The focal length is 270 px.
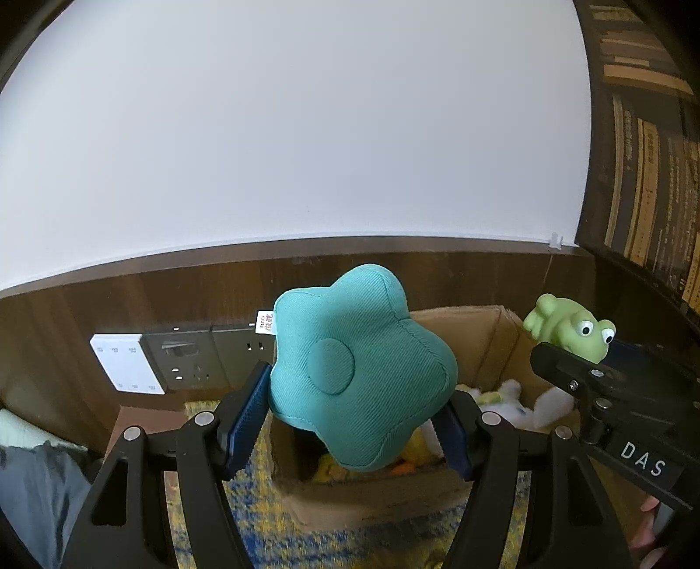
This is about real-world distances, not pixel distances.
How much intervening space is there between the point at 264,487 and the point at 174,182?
1.038ft

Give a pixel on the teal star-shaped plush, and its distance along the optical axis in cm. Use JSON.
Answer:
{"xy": [357, 372], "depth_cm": 8.6}

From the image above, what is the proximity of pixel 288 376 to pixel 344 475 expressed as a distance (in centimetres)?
17.0

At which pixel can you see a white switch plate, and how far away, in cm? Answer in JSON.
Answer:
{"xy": [127, 368], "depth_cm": 23.2}

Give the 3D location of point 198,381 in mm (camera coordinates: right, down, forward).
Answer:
(-171, 98, 267)

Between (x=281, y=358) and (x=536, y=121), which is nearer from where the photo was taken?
(x=281, y=358)

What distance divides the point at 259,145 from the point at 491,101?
25.8cm

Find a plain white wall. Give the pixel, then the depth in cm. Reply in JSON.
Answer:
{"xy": [306, 131], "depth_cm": 21.1}

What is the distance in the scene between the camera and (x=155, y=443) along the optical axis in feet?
0.20

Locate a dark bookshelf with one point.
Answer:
[648, 175]

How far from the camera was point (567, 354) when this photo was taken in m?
0.10

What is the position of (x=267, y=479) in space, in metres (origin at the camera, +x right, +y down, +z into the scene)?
(-0.083, 0.191, 0.226)

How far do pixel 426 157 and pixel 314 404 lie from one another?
253mm

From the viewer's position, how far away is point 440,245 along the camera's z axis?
0.846 feet

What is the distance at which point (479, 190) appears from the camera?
0.880ft

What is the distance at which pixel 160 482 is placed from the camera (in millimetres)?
54

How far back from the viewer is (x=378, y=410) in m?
0.08

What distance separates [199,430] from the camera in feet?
0.21

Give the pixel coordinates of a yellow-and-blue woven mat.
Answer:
[333, 547]

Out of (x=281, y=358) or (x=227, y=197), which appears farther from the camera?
(x=227, y=197)

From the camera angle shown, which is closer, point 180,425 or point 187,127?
point 187,127

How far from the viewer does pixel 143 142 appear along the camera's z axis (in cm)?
17.4

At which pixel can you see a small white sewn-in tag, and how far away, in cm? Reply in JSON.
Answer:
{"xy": [265, 323], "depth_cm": 10.8}
